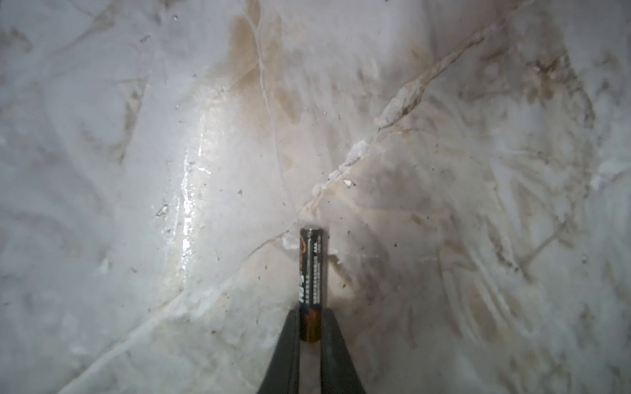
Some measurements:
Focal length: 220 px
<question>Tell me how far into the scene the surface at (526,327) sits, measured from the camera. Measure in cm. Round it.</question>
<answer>11 cm</answer>
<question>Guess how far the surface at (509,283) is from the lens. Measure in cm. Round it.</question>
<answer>11 cm</answer>
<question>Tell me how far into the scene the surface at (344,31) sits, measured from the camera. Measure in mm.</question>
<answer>102 mm</answer>
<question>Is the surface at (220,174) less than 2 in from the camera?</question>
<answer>No</answer>
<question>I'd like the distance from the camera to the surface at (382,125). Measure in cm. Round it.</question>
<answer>10 cm</answer>
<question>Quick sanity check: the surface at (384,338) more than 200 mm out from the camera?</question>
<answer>No</answer>
